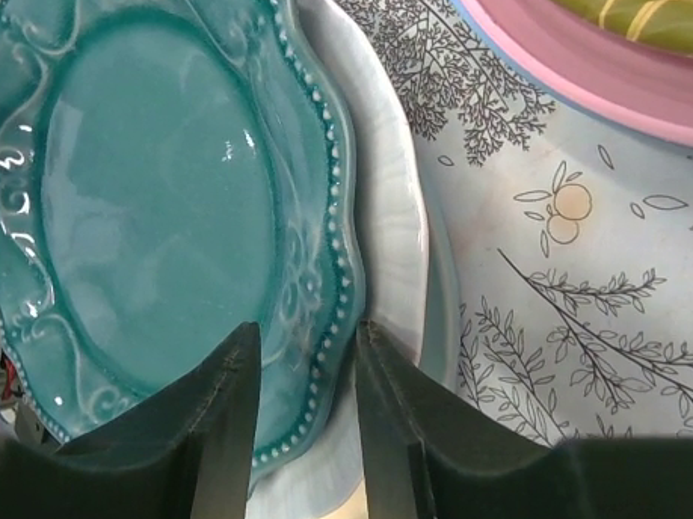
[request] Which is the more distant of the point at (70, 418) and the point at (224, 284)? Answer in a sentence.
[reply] I'd go with the point at (70, 418).
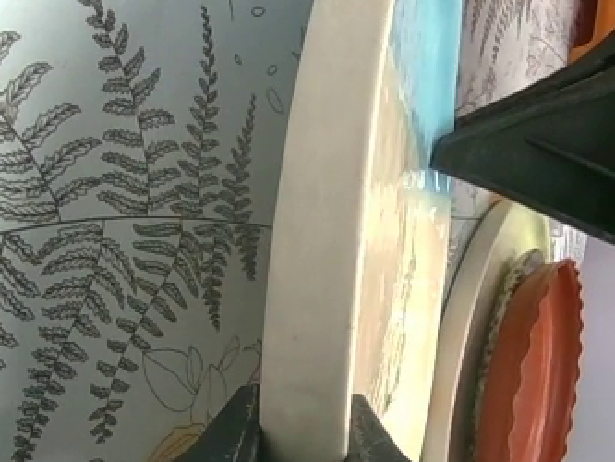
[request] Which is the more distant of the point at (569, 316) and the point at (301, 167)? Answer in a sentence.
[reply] I'd go with the point at (569, 316).
